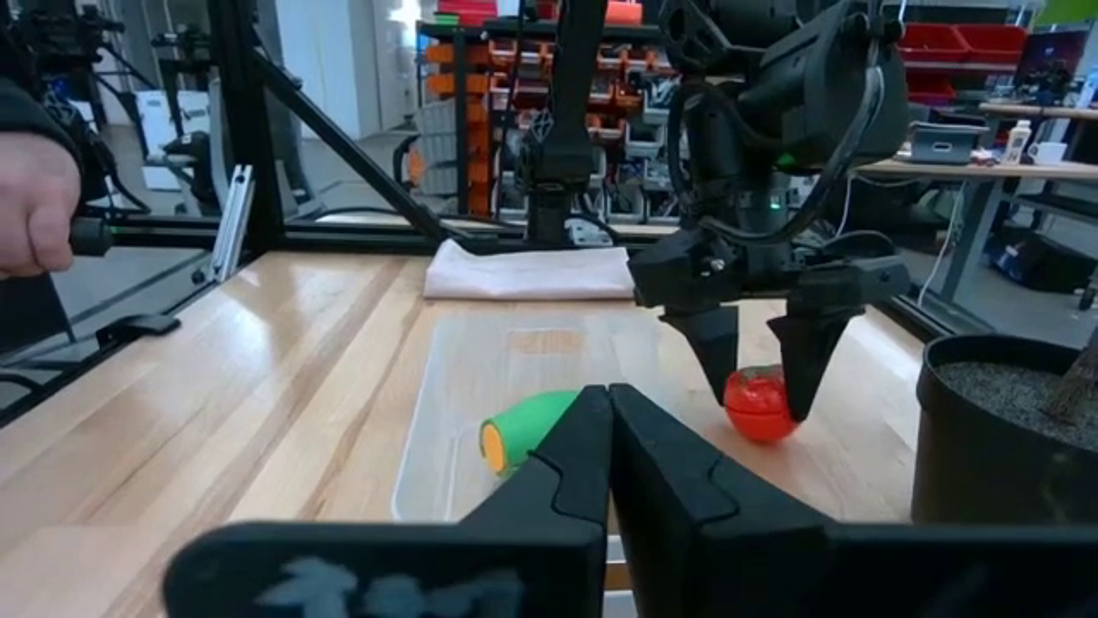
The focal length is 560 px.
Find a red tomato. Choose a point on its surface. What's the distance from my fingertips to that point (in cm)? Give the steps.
Where the fingertips would meet: pixel (605, 405), depth ≈ 10.9 cm
Red tomato: pixel (757, 404), depth ≈ 35.3 cm
Ahead = object depth - fingertip depth = 35.3 - 10.9 = 24.4 cm
Right of the fingertips ≈ 12.0 cm
Down from the fingertips ≈ 4.1 cm
Straight-line distance = sqrt(ahead^2 + right^2 + down^2) = sqrt(24.4^2 + 12.0^2 + 4.1^2) = 27.5 cm
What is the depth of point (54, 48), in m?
2.70
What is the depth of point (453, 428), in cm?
37.8
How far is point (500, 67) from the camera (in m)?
2.10
